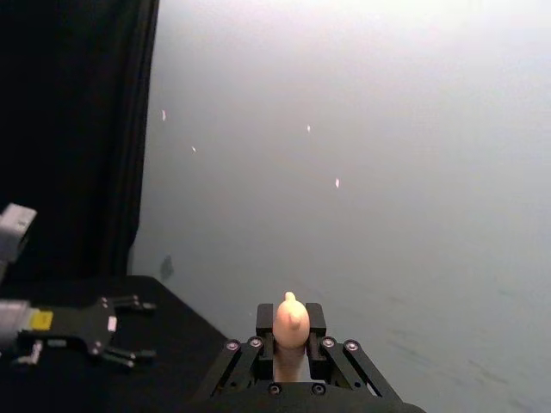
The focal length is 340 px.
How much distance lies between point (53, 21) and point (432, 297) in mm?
1057

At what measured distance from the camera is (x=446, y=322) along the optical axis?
0.414 meters

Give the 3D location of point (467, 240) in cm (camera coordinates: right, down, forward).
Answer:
(23.1, 4.0, 40.1)

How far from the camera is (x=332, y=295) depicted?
53.3 centimetres

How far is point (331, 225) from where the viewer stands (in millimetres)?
539

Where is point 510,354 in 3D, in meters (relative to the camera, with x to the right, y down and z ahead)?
(0.259, 0.162, 0.368)

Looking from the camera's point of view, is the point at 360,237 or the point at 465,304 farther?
the point at 360,237

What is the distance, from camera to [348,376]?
0.388 feet

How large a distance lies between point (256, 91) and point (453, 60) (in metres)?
0.364

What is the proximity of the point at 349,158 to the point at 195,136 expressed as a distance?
44.2 centimetres

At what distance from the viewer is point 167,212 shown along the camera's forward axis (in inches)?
35.69

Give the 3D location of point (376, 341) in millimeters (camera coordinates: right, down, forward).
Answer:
(146, 191, 478)

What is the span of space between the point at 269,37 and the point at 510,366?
63.7cm

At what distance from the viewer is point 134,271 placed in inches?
40.87

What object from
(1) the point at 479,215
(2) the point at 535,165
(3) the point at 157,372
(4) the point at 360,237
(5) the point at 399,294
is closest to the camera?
(2) the point at 535,165

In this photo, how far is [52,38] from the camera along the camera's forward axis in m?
0.862

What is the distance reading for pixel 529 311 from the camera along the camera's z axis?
1.170 feet

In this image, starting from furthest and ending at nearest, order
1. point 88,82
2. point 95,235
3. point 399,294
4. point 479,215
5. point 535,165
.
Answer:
point 95,235, point 88,82, point 399,294, point 479,215, point 535,165

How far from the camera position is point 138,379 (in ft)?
1.729

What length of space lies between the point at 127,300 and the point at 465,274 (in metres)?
0.439

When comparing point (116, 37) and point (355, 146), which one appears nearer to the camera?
point (355, 146)

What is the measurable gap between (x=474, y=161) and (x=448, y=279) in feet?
0.479

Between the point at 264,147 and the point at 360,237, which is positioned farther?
the point at 264,147
